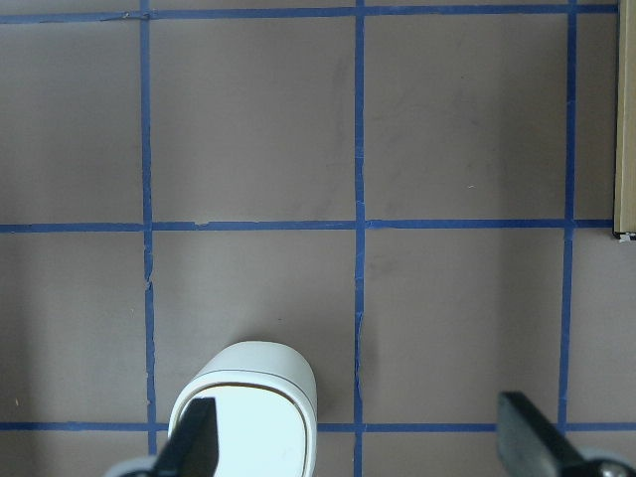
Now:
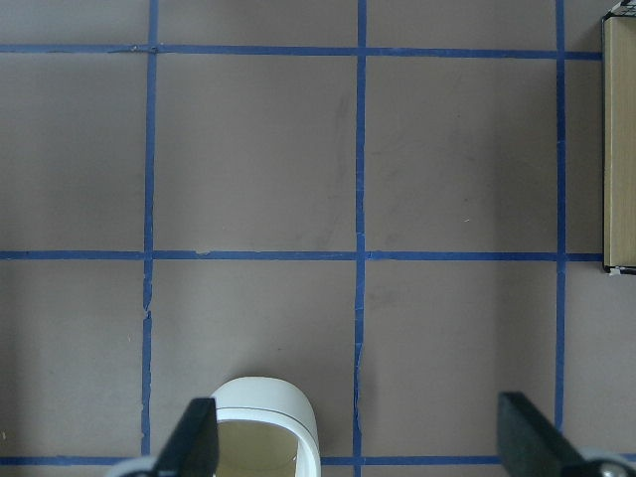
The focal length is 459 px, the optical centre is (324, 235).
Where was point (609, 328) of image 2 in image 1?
[618, 296]
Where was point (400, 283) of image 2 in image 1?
[401, 252]
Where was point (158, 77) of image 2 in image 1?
[151, 44]
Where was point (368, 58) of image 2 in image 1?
[366, 17]
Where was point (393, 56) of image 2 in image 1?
[392, 15]
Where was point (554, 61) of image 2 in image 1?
[565, 15]
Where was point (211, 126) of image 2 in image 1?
[206, 94]
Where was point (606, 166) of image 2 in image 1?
[619, 127]
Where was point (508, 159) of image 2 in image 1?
[514, 122]
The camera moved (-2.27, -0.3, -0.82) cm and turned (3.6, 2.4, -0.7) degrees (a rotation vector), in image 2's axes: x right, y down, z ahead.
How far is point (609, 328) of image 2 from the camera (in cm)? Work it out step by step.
Match in image 1: (618, 296)
Lens distortion: small
Without the rotation = (618, 296) rotated by (-3.6, -2.4, 0.7) degrees = (594, 327)
Parallax in x = 594 - 609 = -15 px
Pixels from centre = 594 - 324 = 270 px
Depth = (focal length * move right - pixels from centre * move ahead) / parallax = (459 * (-2.27) - 270 * (-0.82)) / (-15) = (-1041.93 - (-221.4)) / (-15) = -820.53 / (-15) = 54.7 cm
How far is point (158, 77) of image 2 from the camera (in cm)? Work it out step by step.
Match in image 1: (151, 44)
Lens distortion: small
Without the rotation = (151, 44) rotated by (-3.6, -2.4, 0.7) degrees = (135, 72)
Parallax in x = 135 - 158 = -23 px
Pixels from centre = 135 - 324 = -189 px
Depth = (focal length * move right - pixels from centre * move ahead) / parallax = (459 * (-2.27) - (-189) * (-0.82)) / (-23) = (-1041.93 - 154.98) / (-23) = -1196.91 / (-23) = 52.0 cm
